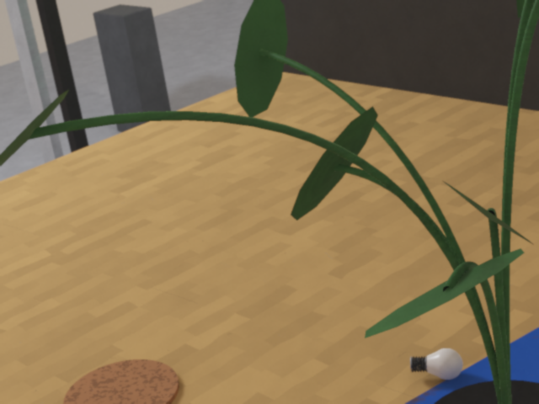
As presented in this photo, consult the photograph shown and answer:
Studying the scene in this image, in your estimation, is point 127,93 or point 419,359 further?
point 127,93

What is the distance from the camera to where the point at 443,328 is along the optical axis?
792mm

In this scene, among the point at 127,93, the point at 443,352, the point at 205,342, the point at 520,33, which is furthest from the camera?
the point at 127,93

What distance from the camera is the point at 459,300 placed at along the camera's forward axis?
82.8 centimetres

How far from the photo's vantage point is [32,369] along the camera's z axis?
825mm

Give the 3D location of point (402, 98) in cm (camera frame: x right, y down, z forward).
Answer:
(17.6, -13.7, 133.3)

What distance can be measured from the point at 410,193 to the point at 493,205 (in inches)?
3.66

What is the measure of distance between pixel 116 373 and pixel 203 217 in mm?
298

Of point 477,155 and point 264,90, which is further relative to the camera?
point 477,155

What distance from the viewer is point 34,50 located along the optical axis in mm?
3064

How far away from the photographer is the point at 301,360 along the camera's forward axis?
0.779 meters

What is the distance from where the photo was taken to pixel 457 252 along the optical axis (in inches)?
20.30

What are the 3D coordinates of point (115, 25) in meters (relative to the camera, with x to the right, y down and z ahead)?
(-0.560, -0.643, 3.682)

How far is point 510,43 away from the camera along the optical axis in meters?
1.207

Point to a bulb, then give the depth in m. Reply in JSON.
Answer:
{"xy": [439, 364], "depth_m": 0.717}

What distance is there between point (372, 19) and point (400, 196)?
93.2 cm

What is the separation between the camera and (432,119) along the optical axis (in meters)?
1.239

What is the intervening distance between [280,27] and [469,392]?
0.823 ft
